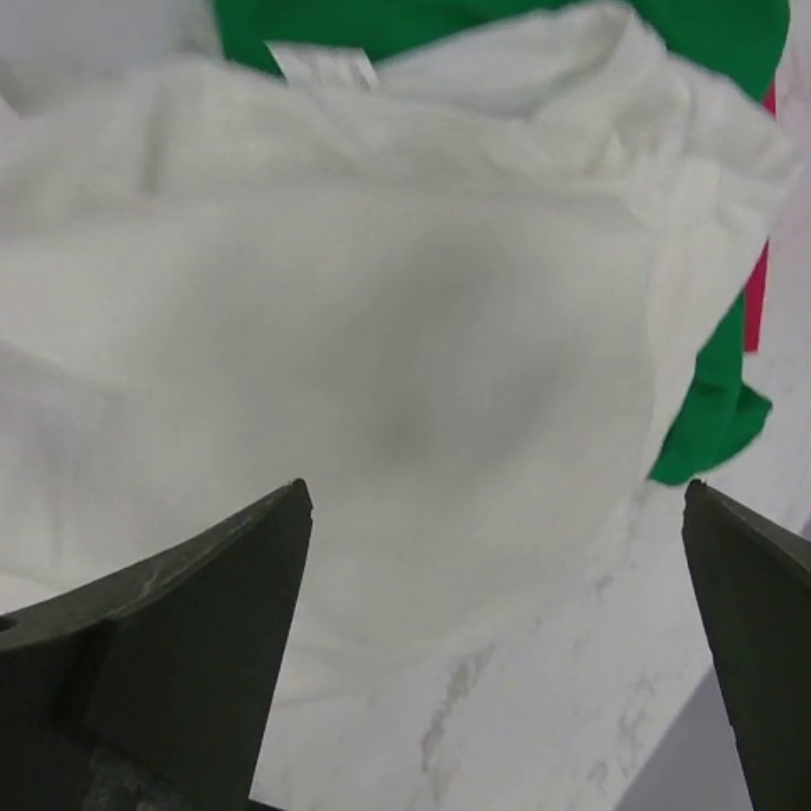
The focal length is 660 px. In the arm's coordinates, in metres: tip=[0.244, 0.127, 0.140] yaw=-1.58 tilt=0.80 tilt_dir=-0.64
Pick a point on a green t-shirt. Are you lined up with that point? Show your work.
Green t-shirt: at (735, 38)
Where the gripper would land if it went straight down: (393, 437)
Gap right in the picture ≈ 0.142 m
Gap up in the picture ≈ 0.129 m
Picture right, in the arm's axes = (cos(yaw), sin(yaw)) = (cos(-1.58), sin(-1.58)) = (-0.009, -1.000)
Picture up, in the arm's axes = (-sin(yaw), cos(yaw)) = (1.000, -0.009)
Move = gap right · picture right + gap up · picture up = 0.142 · (-0.009, -1.000) + 0.129 · (1.000, -0.009) = (0.128, -0.143) m
Target = tip + move = (0.244, 0.127) + (0.128, -0.143) = (0.372, -0.016) m
Length of the move = √(0.128² + (-0.143)²) = 0.192 m
Lined up (within 0.02 m)? 0.192 ≥ 0.02, so no
